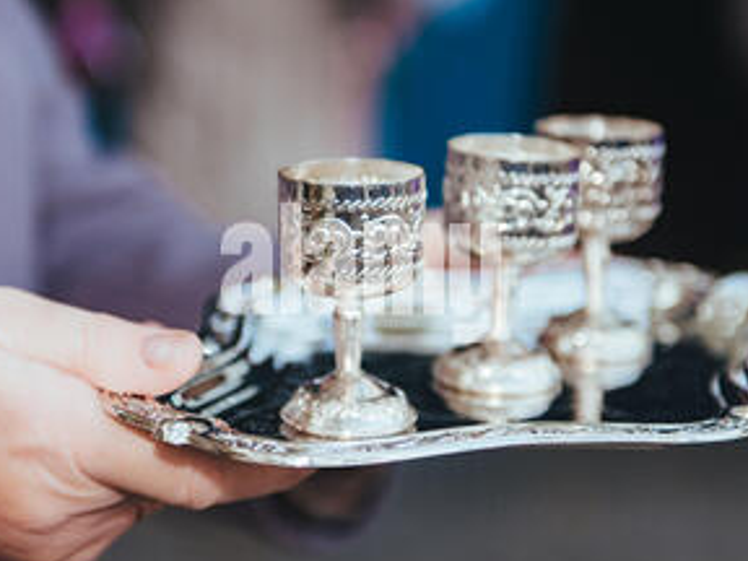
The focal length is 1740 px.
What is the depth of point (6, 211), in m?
0.63
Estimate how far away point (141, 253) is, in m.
0.66
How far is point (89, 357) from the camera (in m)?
0.51
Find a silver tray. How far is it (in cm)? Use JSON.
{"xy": [401, 341], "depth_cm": 61.4}
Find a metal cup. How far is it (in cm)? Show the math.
Position in the image: (507, 237)
Endpoints: (494, 419), (515, 136)
Apparent size = √((515 - 494)² + (419 - 136)²) = 284 px
Real size ≈ 8.9 cm
Depth = focal length × real size / apparent size = 1740 × 8.9 / 284 = 54.5 cm
